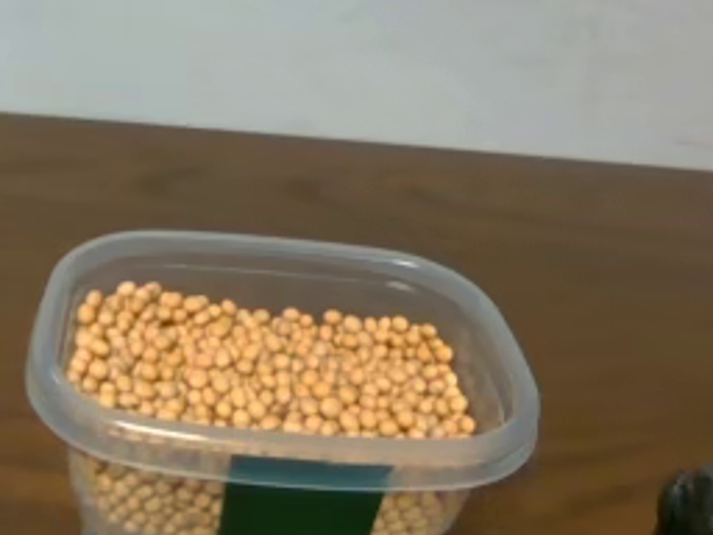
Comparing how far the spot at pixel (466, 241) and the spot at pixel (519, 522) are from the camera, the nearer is the spot at pixel (519, 522).
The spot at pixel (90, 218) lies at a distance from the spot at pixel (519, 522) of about 26.9 centimeters.
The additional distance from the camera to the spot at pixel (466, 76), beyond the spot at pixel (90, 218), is 14.6 centimeters.
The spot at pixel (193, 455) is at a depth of 24.6 centimeters.
